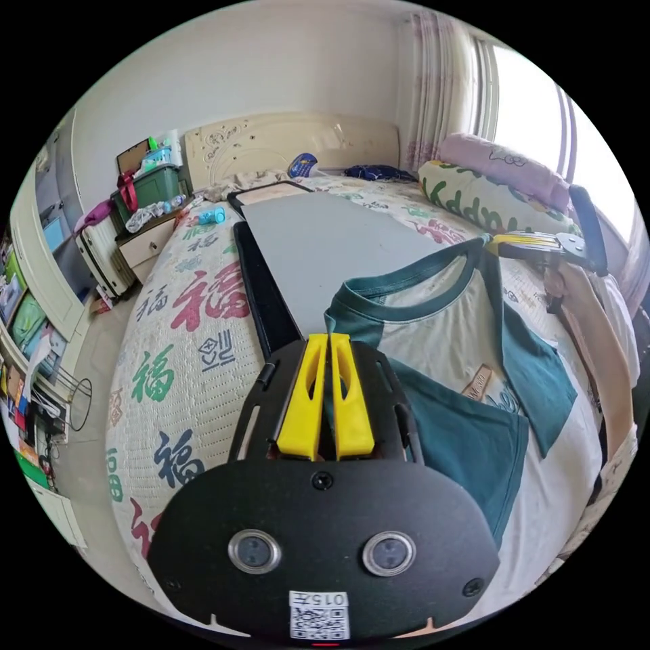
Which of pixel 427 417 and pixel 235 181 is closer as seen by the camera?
pixel 427 417

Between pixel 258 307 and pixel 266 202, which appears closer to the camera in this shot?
pixel 258 307

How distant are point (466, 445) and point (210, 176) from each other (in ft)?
10.913

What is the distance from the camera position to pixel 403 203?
4.377 feet

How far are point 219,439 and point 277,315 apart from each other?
12.84 inches

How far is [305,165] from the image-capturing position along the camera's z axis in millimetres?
2100

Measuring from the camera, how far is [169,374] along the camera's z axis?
0.400m

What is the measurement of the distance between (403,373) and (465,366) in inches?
6.61

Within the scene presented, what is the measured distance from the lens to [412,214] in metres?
1.129

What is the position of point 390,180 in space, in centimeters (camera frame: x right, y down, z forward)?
(92.6, -219.1, 216.6)

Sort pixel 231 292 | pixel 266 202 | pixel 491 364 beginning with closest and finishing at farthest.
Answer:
pixel 491 364 → pixel 231 292 → pixel 266 202

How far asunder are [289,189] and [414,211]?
1218mm

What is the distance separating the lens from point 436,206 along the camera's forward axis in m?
1.450

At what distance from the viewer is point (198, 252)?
2.695ft

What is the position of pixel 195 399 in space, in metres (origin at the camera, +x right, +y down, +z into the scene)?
(-0.303, 0.158, 0.359)

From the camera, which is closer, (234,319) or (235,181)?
(234,319)

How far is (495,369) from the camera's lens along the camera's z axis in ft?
1.213

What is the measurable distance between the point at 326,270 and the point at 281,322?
0.258 m

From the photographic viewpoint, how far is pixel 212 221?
3.605 feet

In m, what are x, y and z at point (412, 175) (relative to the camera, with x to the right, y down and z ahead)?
(1.434, -2.590, 2.348)

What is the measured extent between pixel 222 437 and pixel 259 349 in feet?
0.706

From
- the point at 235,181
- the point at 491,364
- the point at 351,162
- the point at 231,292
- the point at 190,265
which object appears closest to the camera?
the point at 491,364

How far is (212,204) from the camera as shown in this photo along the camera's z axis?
1488 mm
